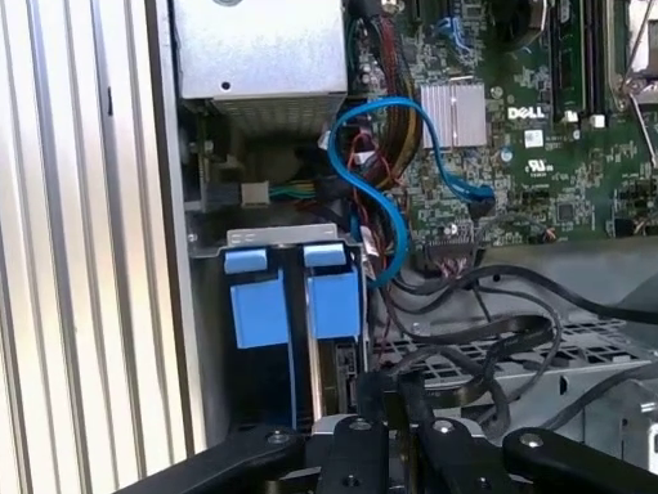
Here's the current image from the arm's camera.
[request] How far from the camera would you say the surface at (225, 152) is?
A: 233 millimetres
B: 336 millimetres
[reply] A: 233 millimetres
[request] How far from the camera would you say the surface at (303, 5) is?
A: 105 millimetres
B: 190 millimetres
[reply] B: 190 millimetres
[request] How far from the camera would you say the surface at (155, 207) is?
A: 74 millimetres
B: 160 millimetres
C: 343 millimetres
[reply] C: 343 millimetres
[request] How far from the camera would you say the surface at (550, 385) is?
A: 794 millimetres
B: 479 millimetres
C: 174 millimetres
D: 288 millimetres
[reply] D: 288 millimetres
